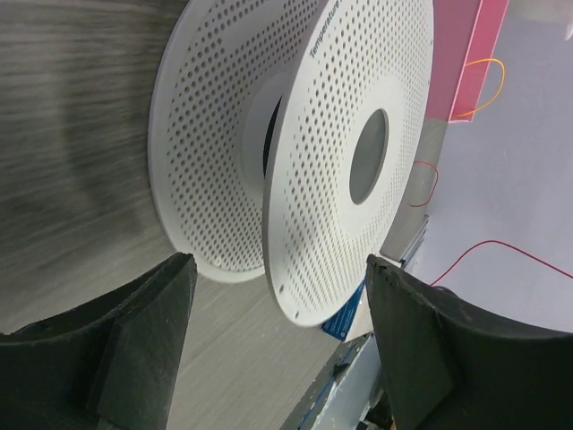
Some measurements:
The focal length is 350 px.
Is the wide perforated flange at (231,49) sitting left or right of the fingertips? left
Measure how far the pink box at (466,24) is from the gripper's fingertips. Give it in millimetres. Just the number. 278
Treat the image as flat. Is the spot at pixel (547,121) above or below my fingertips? above
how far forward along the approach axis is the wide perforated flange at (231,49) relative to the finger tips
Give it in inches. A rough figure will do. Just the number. 4
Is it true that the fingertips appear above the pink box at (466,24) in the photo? no
